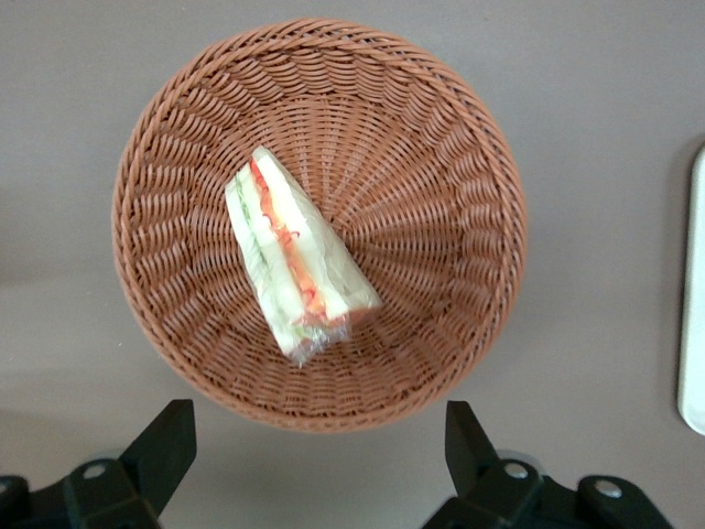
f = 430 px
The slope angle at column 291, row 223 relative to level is 43 degrees.
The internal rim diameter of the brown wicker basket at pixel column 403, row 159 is 0.273 m.
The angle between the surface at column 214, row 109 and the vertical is 28 degrees.
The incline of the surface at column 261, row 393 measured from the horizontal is 58 degrees.
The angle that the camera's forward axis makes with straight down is 13 degrees.
